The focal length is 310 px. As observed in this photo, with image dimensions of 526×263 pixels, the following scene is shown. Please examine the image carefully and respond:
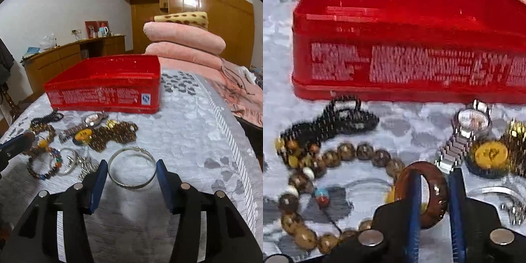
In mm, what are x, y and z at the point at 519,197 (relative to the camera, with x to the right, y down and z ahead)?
(76, 43, 178)

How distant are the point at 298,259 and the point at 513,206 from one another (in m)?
0.125

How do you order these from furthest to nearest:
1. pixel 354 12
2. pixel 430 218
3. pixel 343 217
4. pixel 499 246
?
pixel 354 12
pixel 343 217
pixel 430 218
pixel 499 246

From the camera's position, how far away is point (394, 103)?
0.804 ft

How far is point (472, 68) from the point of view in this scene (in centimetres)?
23.5

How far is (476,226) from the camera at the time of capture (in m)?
0.085

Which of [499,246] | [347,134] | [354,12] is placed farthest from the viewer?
[354,12]

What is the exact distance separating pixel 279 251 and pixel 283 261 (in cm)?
7.6

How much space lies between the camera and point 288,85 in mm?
244

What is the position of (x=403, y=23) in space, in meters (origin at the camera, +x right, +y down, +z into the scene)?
(0.005, -0.074, 0.204)

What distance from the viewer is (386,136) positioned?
0.212m

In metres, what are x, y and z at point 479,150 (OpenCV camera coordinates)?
(0.057, 0.013, 0.203)

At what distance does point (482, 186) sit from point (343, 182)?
0.085 meters

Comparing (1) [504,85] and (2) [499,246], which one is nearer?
(2) [499,246]

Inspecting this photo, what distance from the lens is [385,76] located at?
229 millimetres

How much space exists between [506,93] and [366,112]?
0.125 meters

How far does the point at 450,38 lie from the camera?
0.705 ft

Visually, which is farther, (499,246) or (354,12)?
(354,12)

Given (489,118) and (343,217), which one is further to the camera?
(489,118)

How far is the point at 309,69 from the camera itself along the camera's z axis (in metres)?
0.217

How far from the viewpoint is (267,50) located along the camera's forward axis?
28.7 centimetres

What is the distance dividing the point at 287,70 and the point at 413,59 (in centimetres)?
11.8
